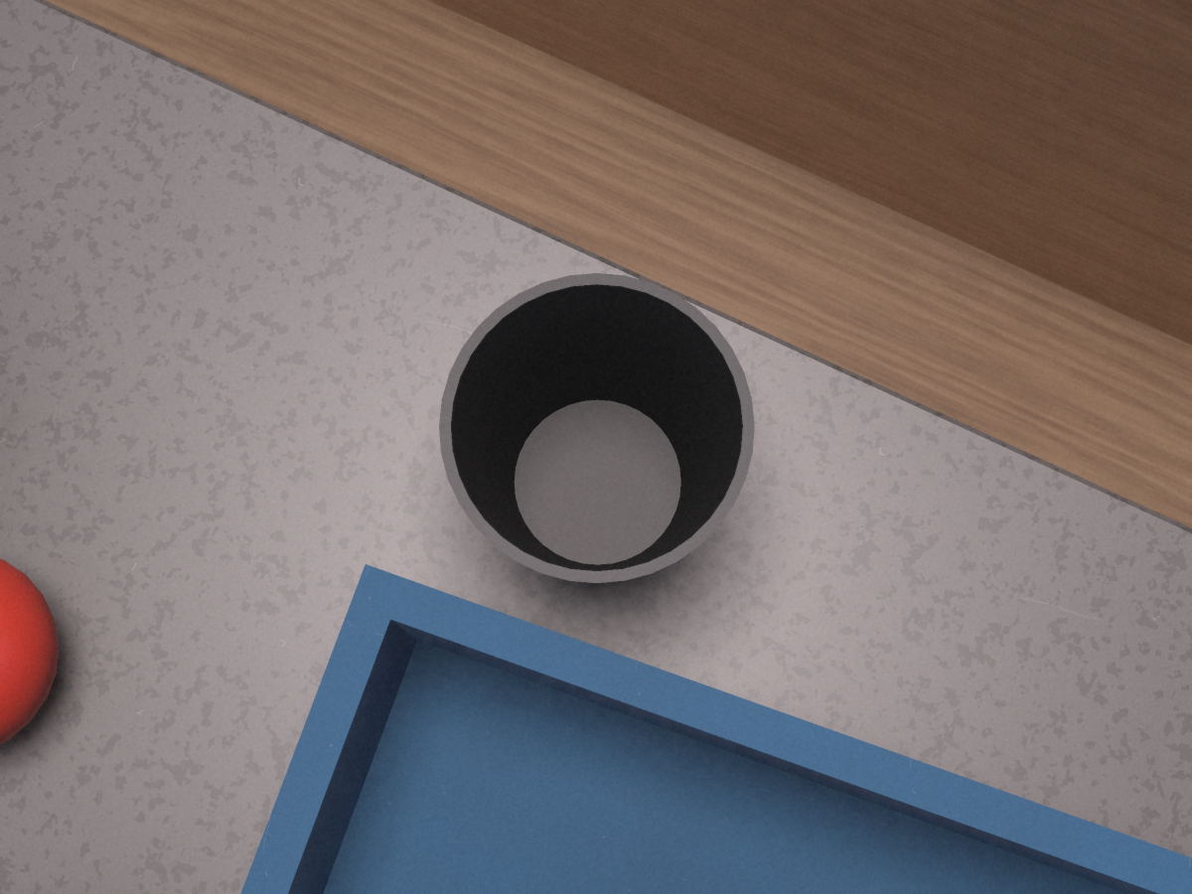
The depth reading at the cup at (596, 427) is 23 inches.
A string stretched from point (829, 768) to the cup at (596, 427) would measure 5 inches.
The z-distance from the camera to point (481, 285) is 23 inches.
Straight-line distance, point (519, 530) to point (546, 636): 2 inches.
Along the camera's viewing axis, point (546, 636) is 19 inches out.
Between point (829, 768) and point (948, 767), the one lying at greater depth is point (948, 767).
